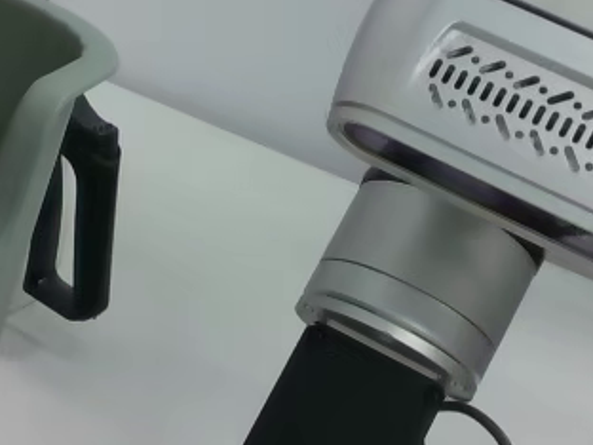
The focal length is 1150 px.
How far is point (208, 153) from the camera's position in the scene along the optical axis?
2.836 feet

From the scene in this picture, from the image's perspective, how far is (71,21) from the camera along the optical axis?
31.3 cm

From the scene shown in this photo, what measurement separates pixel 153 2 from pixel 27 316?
1.393 ft

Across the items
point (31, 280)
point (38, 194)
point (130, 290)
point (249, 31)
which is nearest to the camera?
point (38, 194)

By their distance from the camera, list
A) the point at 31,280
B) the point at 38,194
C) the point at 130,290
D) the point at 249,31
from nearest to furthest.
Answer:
1. the point at 38,194
2. the point at 31,280
3. the point at 130,290
4. the point at 249,31

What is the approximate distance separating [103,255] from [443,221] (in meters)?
0.24

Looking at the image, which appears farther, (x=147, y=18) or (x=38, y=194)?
(x=147, y=18)

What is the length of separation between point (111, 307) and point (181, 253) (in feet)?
0.32

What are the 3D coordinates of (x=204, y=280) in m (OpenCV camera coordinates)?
(-0.053, 0.033, 0.663)

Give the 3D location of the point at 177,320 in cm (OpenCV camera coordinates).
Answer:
(-6.2, 5.2, 60.8)

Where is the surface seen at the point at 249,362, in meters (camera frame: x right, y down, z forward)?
(-0.024, 0.072, 0.594)

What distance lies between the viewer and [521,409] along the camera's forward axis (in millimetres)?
660

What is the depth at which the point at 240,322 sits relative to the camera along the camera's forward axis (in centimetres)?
63.1

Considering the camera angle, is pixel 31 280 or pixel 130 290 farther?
pixel 130 290

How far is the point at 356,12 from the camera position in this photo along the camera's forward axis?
89.4cm

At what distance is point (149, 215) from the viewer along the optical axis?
0.72m

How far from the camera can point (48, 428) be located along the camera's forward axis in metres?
0.48

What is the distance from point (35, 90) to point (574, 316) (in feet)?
2.05

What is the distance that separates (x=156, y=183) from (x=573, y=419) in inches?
11.86

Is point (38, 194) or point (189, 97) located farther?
point (189, 97)

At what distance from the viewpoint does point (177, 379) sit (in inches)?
21.79

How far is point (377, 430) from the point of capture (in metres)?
0.30

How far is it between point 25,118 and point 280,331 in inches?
15.69
